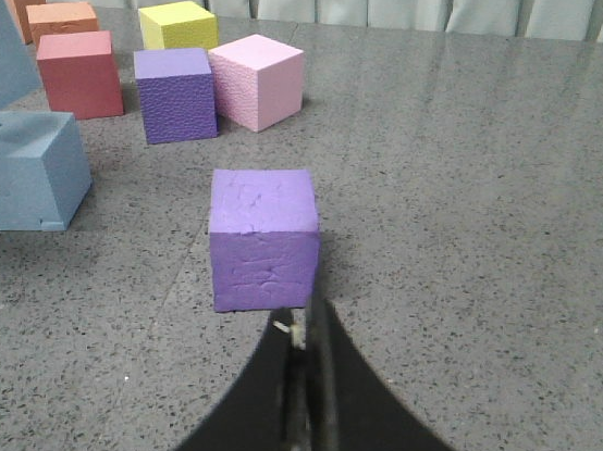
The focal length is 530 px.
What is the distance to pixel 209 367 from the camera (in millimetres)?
280

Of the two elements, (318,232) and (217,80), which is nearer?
(318,232)

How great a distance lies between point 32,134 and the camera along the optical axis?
34.2 centimetres

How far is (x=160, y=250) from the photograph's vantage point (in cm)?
34.9

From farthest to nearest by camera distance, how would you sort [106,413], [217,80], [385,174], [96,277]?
[217,80] > [385,174] > [96,277] > [106,413]

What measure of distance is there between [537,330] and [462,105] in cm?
28.5

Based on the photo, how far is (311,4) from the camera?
70.5 centimetres

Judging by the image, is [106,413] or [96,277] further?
[96,277]

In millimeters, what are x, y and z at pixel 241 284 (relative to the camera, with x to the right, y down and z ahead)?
(-33, 32, 297)

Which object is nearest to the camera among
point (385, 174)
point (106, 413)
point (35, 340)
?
point (106, 413)

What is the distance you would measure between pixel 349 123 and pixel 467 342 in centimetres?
25.7

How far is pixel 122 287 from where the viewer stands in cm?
32.3

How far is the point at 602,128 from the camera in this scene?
50.0 centimetres

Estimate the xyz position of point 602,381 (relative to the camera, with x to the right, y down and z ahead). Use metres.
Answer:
(0.153, 0.080, 0.282)

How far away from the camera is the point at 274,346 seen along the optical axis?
0.095 m

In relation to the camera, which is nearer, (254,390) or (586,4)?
(254,390)

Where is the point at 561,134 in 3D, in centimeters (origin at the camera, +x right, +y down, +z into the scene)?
(23.4, -8.3, 48.8)

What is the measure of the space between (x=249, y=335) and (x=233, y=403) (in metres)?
0.222

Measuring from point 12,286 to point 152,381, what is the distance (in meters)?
0.116

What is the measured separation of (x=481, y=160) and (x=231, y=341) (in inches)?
10.70

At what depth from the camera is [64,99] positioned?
467 mm

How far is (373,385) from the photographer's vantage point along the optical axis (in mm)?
83

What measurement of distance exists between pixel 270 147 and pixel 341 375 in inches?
15.06
